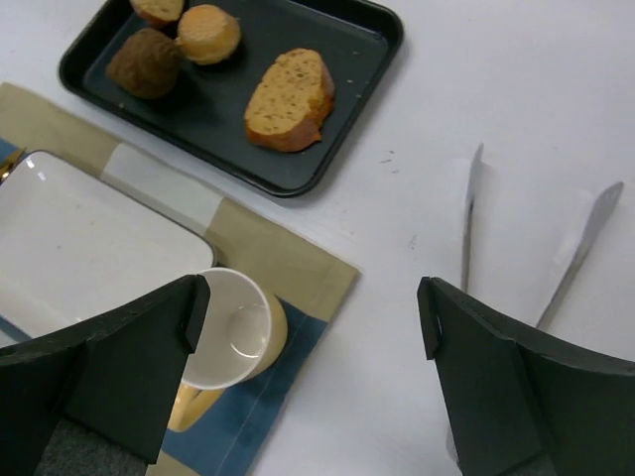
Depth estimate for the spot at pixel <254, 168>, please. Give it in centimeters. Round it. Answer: 40 centimeters
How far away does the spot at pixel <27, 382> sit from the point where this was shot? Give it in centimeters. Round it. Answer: 7 centimeters
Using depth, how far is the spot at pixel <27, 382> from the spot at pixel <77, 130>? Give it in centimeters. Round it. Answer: 45 centimeters
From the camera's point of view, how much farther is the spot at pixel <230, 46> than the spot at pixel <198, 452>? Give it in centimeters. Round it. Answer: 9 centimeters
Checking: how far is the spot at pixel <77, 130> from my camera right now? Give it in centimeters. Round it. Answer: 43 centimeters
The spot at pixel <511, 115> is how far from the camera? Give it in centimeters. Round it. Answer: 39 centimeters
